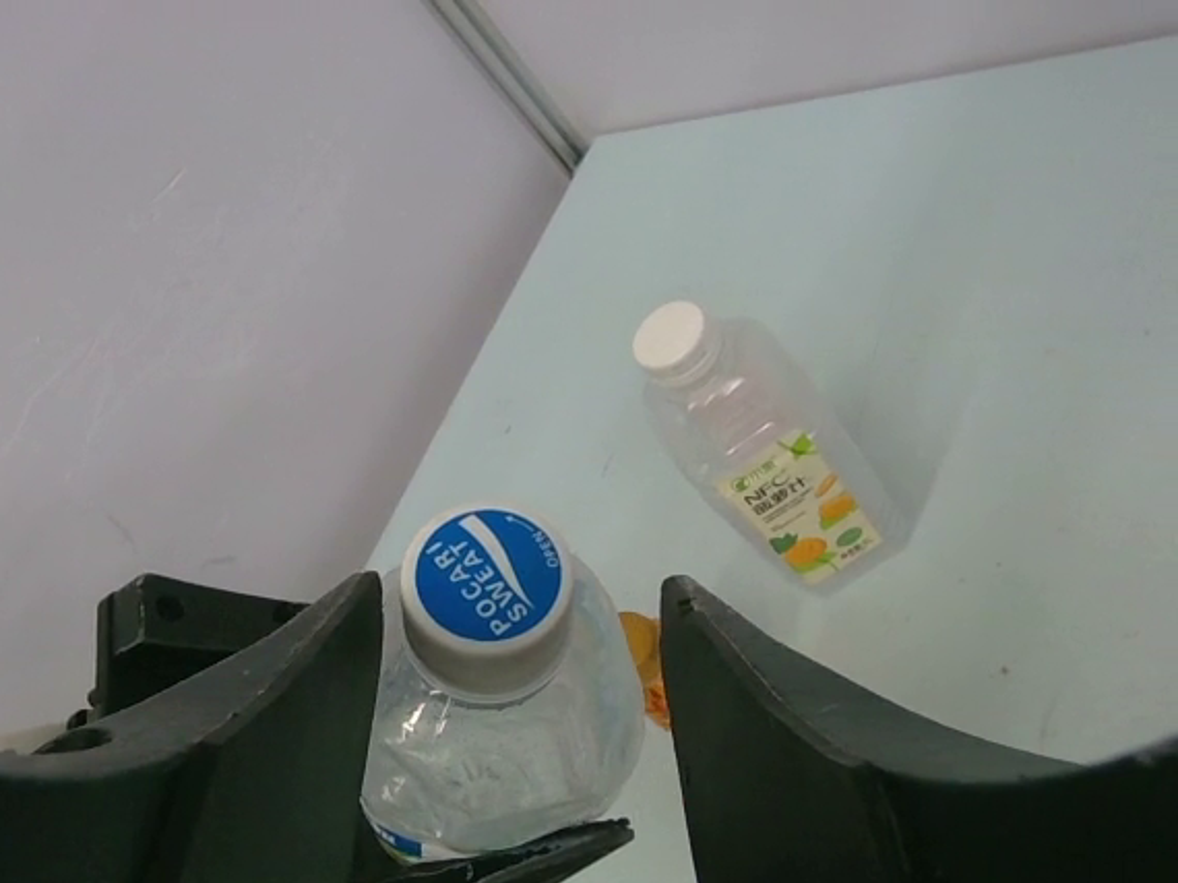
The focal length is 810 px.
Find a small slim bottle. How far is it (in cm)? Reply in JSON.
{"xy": [765, 468], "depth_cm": 40.8}
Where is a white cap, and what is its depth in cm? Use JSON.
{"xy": [670, 336], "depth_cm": 38.0}
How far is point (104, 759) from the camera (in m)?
0.068
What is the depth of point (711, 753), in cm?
10.8
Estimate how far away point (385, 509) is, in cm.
90.5
